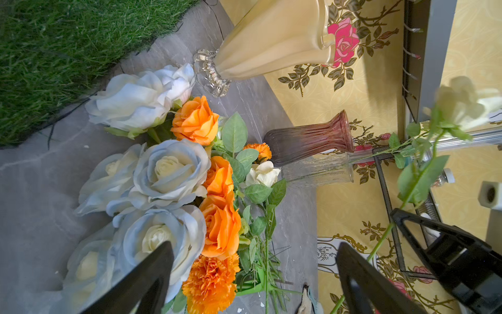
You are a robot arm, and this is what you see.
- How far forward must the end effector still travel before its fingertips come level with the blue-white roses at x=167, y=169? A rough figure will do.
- approximately 3 inches
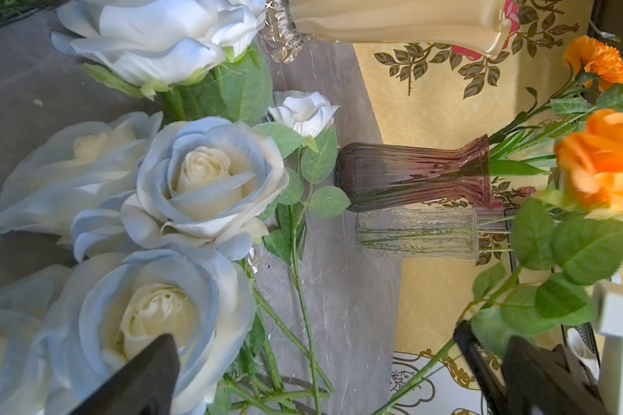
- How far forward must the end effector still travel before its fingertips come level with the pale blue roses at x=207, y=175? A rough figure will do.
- approximately 3 inches
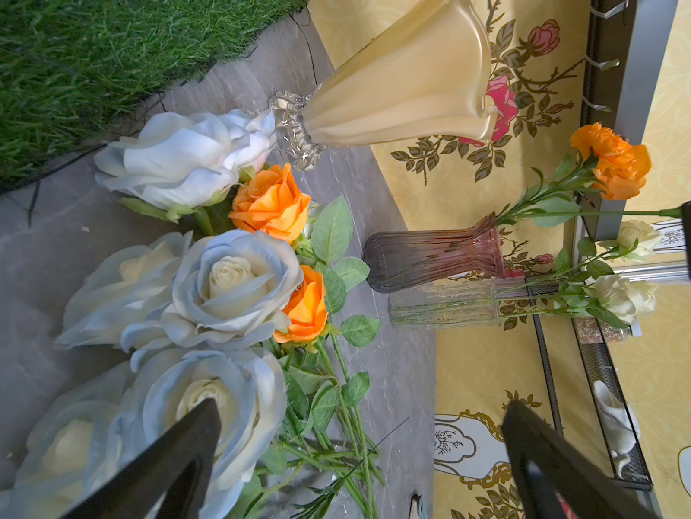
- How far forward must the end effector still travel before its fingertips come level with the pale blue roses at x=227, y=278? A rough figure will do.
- approximately 3 inches
